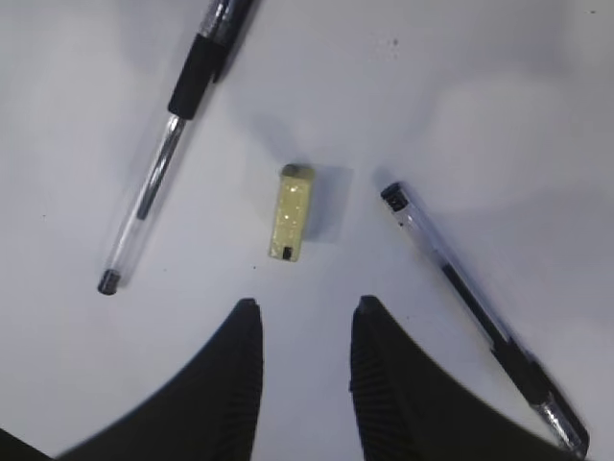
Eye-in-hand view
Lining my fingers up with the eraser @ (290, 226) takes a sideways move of 0.4 cm left.
